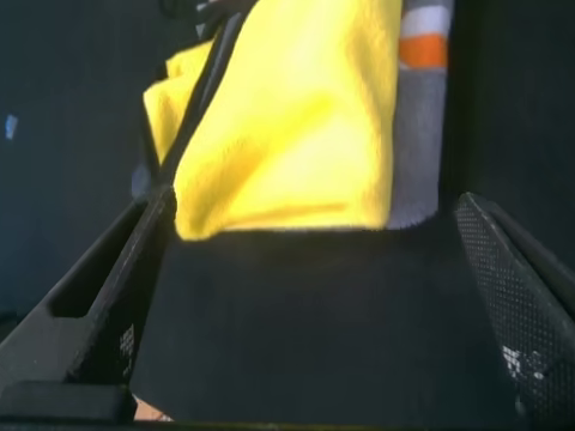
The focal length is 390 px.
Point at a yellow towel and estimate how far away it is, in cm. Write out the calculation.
Position in the image: (285, 132)
Opposite edges: (201, 120), (392, 120)
Size in the image = 392 - 201 = 191 px
True size ≈ 10.3 cm
Distance from the camera = focal length · true size / size in the image = 390 · 10.3 / 191 = 21.0 cm
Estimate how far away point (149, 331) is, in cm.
36.7
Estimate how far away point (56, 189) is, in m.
0.412
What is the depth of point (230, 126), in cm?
21.0
